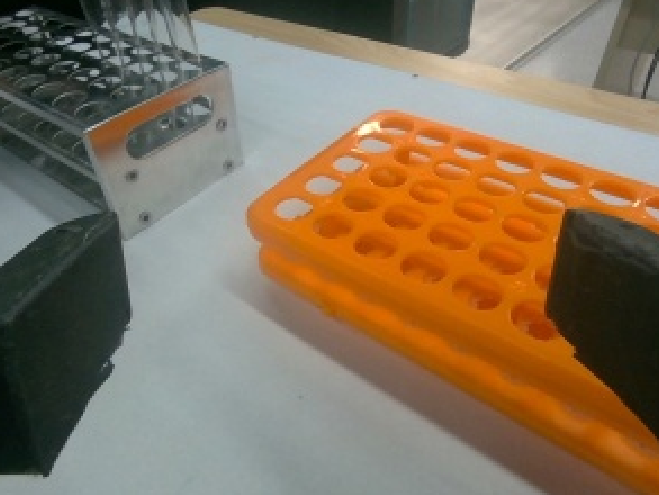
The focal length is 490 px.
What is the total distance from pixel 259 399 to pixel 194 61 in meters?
0.203

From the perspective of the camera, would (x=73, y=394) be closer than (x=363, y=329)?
Yes

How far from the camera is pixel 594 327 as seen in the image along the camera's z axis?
0.286 ft

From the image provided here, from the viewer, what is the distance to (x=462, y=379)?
0.192 m

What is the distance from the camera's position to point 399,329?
0.202 m

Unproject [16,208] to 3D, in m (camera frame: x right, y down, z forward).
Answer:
(-0.207, -0.026, 0.311)

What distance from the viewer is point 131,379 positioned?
0.705 ft

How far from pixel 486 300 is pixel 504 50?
2339 millimetres

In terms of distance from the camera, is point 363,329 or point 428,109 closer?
point 363,329

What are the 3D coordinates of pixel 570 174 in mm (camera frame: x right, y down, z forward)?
(115, -35, 240)

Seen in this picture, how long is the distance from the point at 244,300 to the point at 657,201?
0.196m

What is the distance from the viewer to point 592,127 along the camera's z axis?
36.3cm

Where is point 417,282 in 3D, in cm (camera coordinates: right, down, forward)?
(3.3, 1.3, 18.9)

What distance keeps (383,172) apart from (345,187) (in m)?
0.025

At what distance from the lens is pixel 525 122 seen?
371mm

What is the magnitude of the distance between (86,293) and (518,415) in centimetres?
16.1

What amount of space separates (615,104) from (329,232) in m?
0.339

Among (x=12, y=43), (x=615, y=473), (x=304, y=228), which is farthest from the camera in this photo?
(x=12, y=43)

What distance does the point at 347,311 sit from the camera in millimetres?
215

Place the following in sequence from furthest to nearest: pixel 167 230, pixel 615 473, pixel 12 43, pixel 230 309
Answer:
pixel 12 43 → pixel 167 230 → pixel 230 309 → pixel 615 473

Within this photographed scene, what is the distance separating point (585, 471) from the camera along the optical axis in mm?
184

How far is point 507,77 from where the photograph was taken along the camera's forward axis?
0.477 m

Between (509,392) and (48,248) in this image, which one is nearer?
(48,248)
